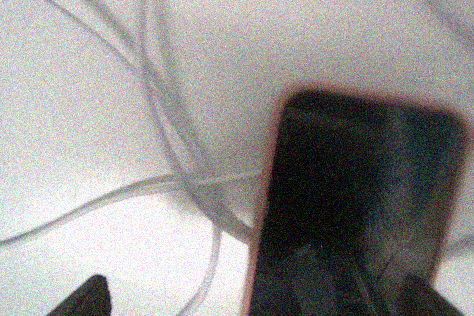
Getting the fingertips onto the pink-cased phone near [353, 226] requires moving 0.038 meters to the right, 0.002 meters up and 0.024 meters forward.
